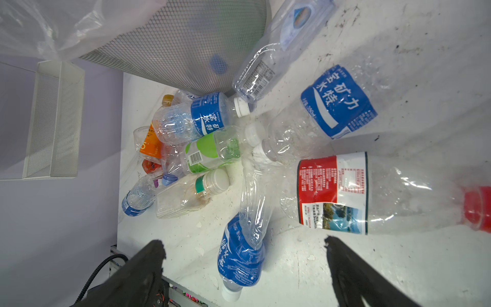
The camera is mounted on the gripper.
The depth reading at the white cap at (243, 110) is 28cm.
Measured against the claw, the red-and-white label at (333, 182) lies right.
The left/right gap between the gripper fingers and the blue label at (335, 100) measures 9cm right.
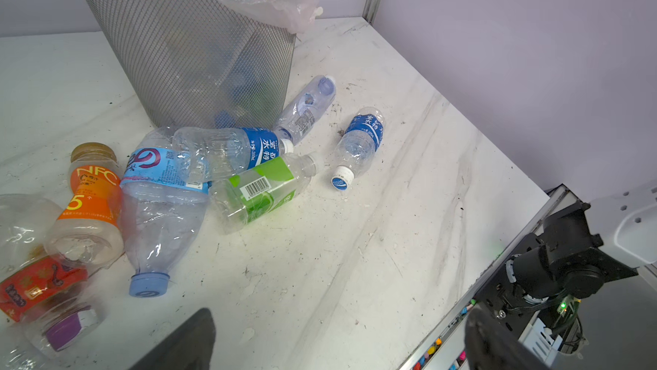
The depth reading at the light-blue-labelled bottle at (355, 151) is 40cm.
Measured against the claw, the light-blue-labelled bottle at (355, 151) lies right.
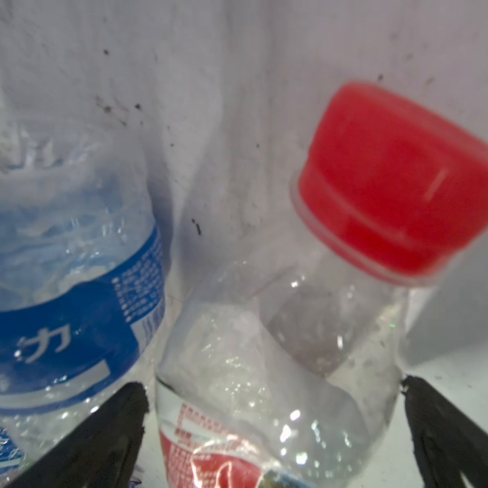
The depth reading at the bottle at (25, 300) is 7cm.
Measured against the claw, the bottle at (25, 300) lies left.
